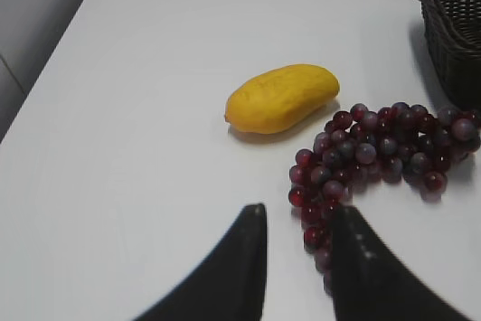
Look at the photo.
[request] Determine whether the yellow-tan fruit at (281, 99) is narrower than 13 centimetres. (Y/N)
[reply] Y
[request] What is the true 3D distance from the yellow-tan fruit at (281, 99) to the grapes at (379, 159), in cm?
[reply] 10.6
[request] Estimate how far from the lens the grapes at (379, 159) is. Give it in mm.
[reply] 400
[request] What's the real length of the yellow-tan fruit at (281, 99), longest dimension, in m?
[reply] 0.121
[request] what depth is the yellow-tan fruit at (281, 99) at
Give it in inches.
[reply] 16.5
